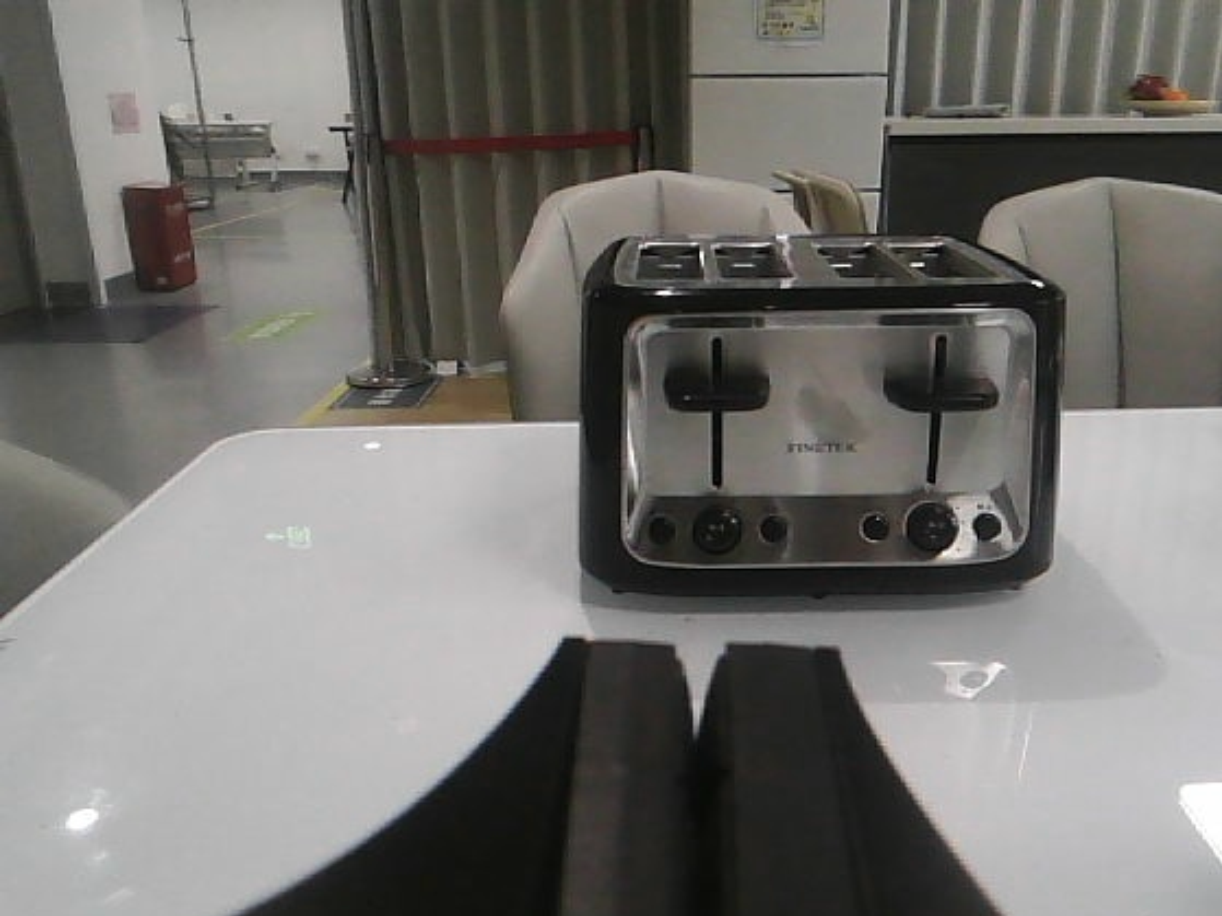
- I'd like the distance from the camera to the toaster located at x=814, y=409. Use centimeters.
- 56.2 centimeters
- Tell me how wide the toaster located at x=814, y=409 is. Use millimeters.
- 254 millimeters
